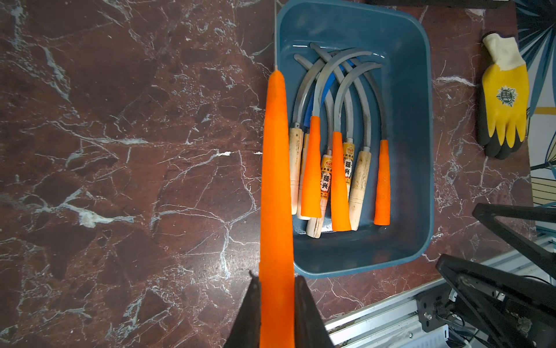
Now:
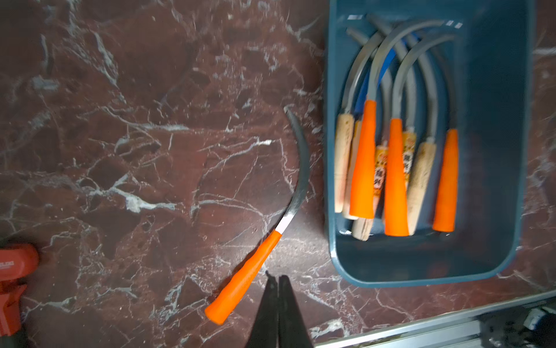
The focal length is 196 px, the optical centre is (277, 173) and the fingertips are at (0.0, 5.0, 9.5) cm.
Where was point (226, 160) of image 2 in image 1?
[187, 171]
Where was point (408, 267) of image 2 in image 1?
[355, 257]
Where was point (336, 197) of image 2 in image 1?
[291, 201]
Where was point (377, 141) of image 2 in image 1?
[323, 151]
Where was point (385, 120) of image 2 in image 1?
[329, 133]
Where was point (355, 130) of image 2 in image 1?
[305, 141]
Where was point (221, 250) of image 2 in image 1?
[184, 259]
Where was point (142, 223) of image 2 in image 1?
[97, 238]
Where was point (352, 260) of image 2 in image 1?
[307, 256]
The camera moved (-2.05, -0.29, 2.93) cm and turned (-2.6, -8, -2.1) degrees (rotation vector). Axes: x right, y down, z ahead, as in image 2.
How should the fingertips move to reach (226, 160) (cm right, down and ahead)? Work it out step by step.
Same point in image 1: (187, 171)
Lens distortion: small
Without the rotation = (187, 171) rotated by (2.6, 8, 2.1) degrees = (218, 160)
Parallax in x = 218 - 226 = -8 px, too small to triangulate
Estimated depth: about 27.9 cm
Right of the camera = (x - centre x) * depth / focal length = (226 - 277) * 27.9 / 196 = -7.3 cm
Down from the camera = (y - centre y) * depth / focal length = (160 - 173) * 27.9 / 196 = -1.9 cm
From the fingertips = (right, down, depth) - fingertips = (-7.3, -1.9, 27.9) - (0.0, 5.0, 9.5) = (-7.3, -6.9, 18.4) cm
If I closed now, would that point be between the fingertips? no
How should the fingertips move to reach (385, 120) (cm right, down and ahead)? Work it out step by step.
Same point in image 1: (329, 133)
Lens distortion: small
Without the rotation = (329, 133) rotated by (2.6, 8, 2.1) degrees = (362, 124)
Parallax in x = 362 - 385 = -23 px
Pixels from centre = 362 - 277 = 85 px
Depth = (focal length * move right - pixels from centre * move ahead) / parallax = (196 * (-2.05) - 85 * 2.93) / (-23) = (-401.8 - 249.05) / (-23) = -650.85 / (-23) = 28.3 cm
Right of the camera: about 15.7 cm
Down from the camera: about -7.2 cm
From the fingertips = (right, down, depth) - fingertips = (15.7, -7.2, 28.3) - (0.0, 5.0, 9.5) = (15.7, -12.2, 18.8) cm
If I closed now, would that point be between the fingertips? no
